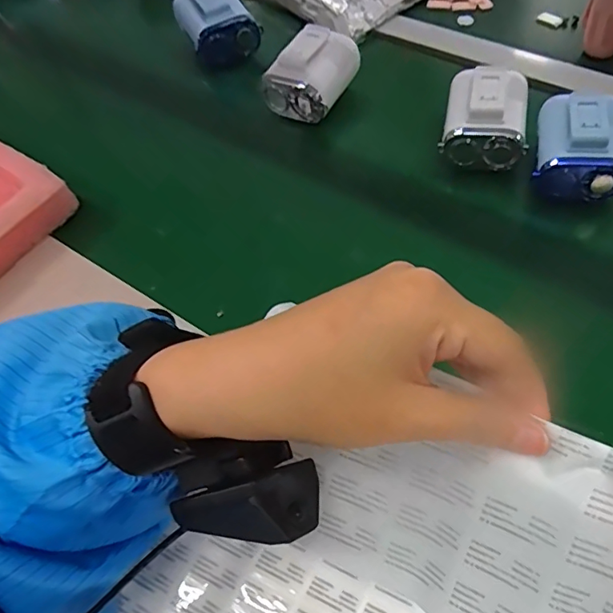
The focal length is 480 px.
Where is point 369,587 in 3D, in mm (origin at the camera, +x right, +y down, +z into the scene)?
(33, 149, 232)

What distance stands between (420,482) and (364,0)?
23.85 inches

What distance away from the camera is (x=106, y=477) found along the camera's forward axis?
0.622 ft

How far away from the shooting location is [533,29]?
2.499ft

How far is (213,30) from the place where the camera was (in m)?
0.603

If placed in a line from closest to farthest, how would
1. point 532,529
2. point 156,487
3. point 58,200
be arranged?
point 532,529 → point 156,487 → point 58,200

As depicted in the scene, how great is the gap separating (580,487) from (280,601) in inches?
6.83

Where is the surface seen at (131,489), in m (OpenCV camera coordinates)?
(-0.068, 0.074, 0.196)

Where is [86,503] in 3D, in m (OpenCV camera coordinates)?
(-0.082, 0.077, 0.190)

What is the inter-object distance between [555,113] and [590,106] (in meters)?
0.027

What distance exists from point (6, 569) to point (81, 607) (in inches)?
1.62

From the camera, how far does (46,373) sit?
211mm

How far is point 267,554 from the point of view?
254 mm

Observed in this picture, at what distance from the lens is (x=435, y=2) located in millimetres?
644

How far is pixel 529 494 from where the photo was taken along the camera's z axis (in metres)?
0.152

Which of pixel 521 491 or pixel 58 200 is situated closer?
pixel 521 491

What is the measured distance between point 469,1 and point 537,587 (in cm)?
68.2

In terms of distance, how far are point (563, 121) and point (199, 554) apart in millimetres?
410

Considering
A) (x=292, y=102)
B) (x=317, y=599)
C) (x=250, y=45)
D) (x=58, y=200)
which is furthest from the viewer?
(x=250, y=45)

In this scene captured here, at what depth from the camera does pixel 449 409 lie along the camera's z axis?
0.492 feet

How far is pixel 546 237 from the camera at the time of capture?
40.8 centimetres

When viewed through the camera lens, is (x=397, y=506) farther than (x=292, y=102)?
No

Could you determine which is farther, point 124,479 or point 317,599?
point 317,599
